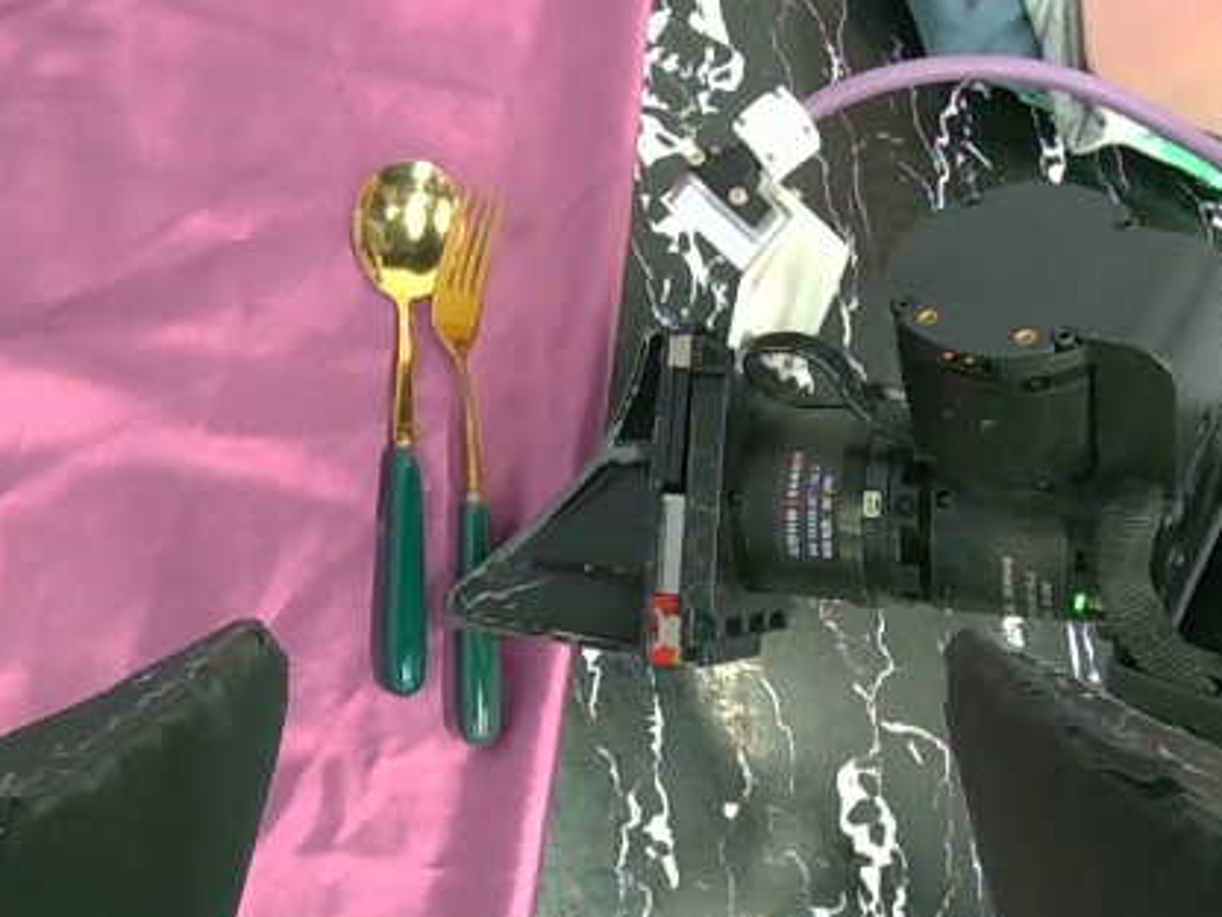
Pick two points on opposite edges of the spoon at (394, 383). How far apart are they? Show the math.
Actual size ≈ 16.7 cm
Edges: (376, 640), (410, 162)
Size in pixels = √((410 − 376)² + (640 − 162)²) = 479 px
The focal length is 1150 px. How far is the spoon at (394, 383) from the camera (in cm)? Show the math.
Distance = focal length × actual size / size in pixels = 1150 × 16.7 / 479 = 40.1 cm
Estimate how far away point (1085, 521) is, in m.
0.287
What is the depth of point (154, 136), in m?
0.375
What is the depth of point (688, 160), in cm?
47.0
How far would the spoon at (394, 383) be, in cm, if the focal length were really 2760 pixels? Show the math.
Distance = focal length × actual size / size in pixels = 2760 × 16.7 / 479 = 96.2 cm
